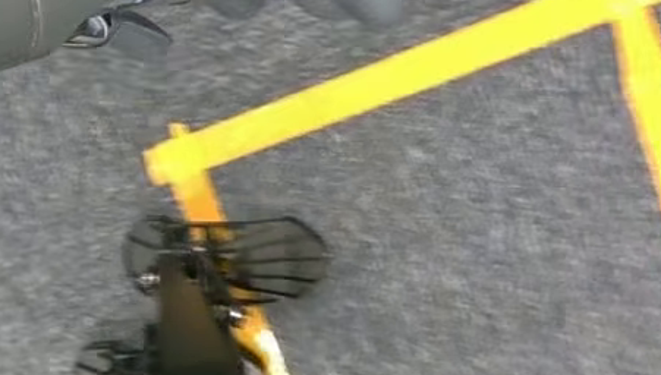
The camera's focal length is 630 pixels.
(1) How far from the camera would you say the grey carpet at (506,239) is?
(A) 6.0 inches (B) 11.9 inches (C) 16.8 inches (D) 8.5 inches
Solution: D
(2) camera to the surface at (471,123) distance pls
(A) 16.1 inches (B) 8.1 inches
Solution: B
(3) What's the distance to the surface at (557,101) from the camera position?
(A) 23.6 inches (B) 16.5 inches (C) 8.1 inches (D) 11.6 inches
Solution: C
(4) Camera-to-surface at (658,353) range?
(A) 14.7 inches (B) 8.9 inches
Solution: B
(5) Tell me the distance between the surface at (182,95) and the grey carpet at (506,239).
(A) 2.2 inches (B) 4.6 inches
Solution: B
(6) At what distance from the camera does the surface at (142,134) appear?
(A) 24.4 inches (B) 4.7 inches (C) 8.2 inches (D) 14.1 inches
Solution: C
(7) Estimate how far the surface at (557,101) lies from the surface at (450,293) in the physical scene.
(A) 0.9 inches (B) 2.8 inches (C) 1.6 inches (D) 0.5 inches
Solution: B
